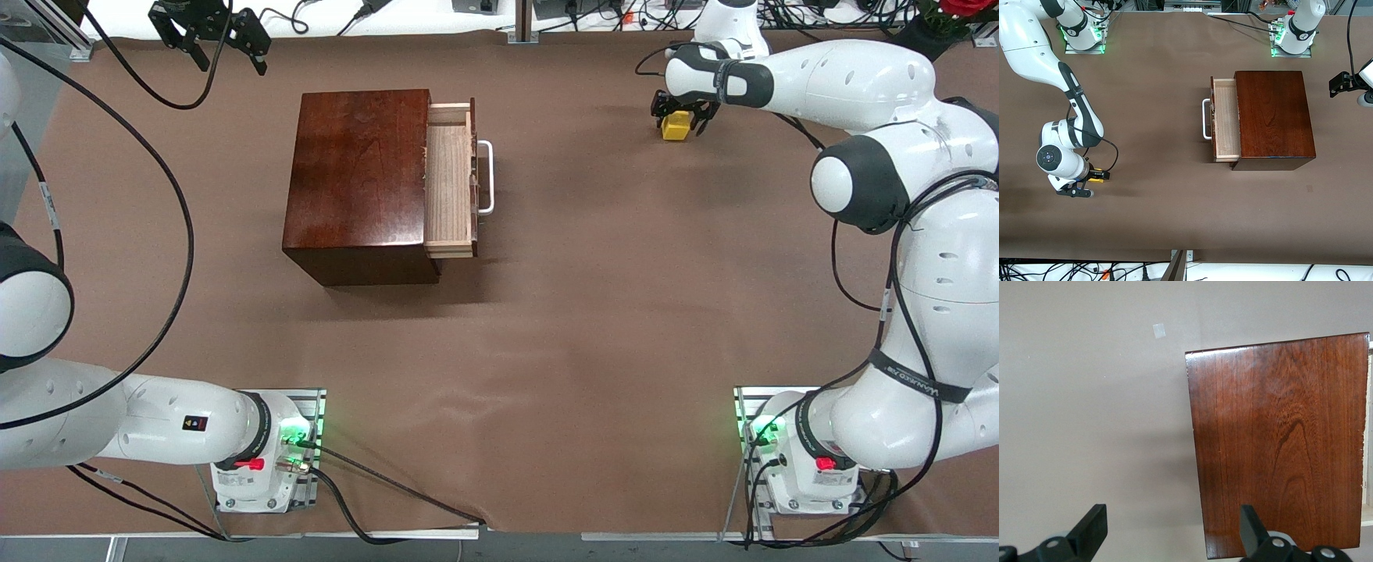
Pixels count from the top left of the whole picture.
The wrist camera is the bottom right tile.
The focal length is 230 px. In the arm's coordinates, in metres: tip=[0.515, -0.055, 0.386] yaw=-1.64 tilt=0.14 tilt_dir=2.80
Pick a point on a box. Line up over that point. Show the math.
Box: at (1279, 439)
Going straight down, the gripper lands at: (1189, 413)
Offset right in the image ≈ 0.143 m
Offset up in the image ≈ -0.005 m
Image right, in the arm's axes = (cos(yaw), sin(yaw)) = (cos(-1.64), sin(-1.64)) = (-0.069, -0.998)
Image up, in the arm's axes = (-sin(yaw), cos(yaw)) = (0.998, -0.069)
Move = offset right · image right + offset up · image up = 0.143 · (-0.069, -0.998) + (-0.005) · (0.998, -0.069) = (-0.015, -0.142) m
New position = tip + move = (0.515, -0.055) + (-0.015, -0.142) = (0.500, -0.197) m
Distance to move = √((-0.015)² + (-0.142)²) = 0.143 m
Lined up to begin with (within 0.02 m)? 0.143 ≥ 0.02, so no
